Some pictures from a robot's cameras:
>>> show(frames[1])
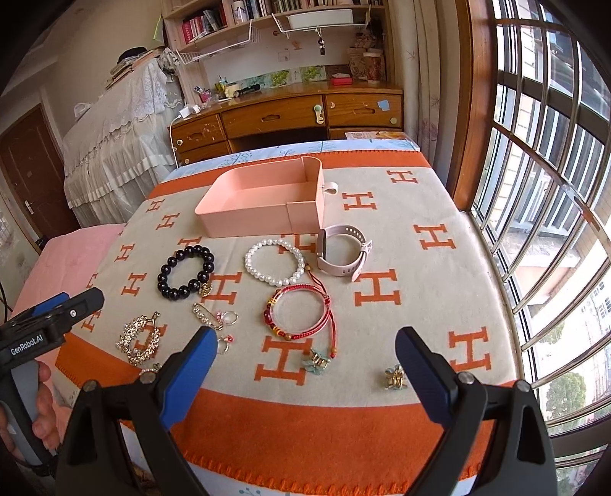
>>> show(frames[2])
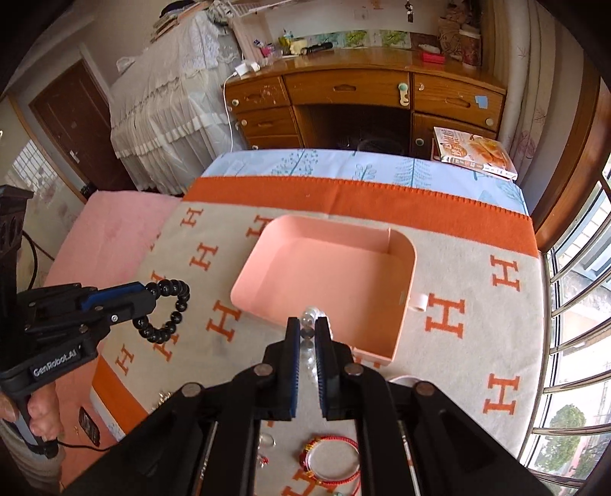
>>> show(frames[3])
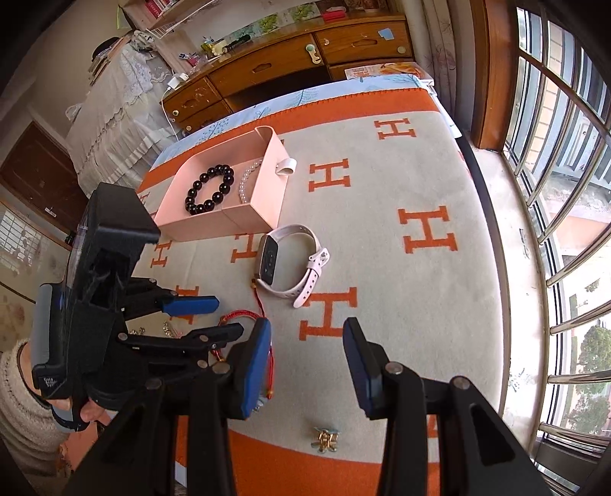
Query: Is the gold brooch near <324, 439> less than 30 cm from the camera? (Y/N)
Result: Y
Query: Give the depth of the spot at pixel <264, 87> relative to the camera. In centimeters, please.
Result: 84.4 cm
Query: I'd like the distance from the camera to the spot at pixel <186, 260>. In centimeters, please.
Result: 27.2 cm
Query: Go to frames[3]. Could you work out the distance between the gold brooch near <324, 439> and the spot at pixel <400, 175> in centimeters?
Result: 24.0 cm
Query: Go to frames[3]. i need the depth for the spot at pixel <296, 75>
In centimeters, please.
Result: 74.1 cm
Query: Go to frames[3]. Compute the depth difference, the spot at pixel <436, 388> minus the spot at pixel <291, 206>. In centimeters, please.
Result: -17.6 cm
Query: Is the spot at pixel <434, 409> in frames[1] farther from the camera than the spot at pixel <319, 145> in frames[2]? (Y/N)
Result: N
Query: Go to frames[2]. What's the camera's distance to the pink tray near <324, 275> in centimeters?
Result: 27.6 cm
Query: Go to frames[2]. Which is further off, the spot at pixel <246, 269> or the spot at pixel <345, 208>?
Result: The spot at pixel <345, 208>
